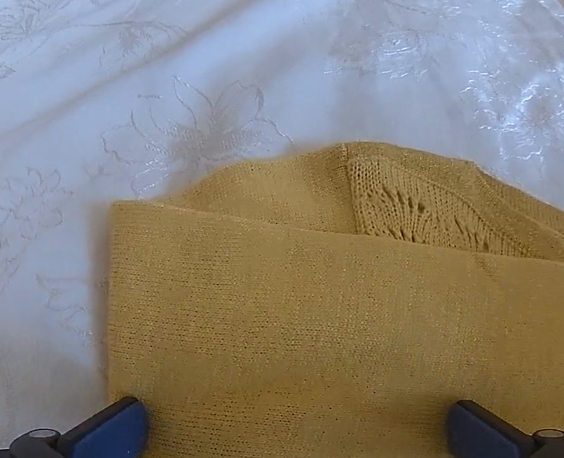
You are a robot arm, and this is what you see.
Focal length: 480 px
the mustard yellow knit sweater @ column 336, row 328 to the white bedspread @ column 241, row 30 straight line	159 mm
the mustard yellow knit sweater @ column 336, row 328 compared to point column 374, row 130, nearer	the mustard yellow knit sweater @ column 336, row 328
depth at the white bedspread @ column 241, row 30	221 mm
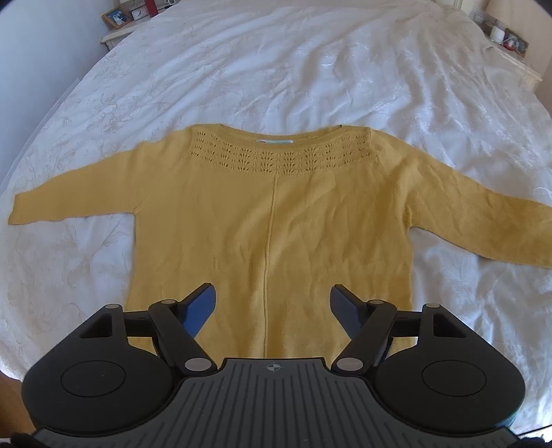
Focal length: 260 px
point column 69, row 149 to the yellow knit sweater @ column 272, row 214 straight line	508 mm
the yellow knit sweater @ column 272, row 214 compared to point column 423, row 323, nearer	point column 423, row 323
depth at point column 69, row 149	433 mm
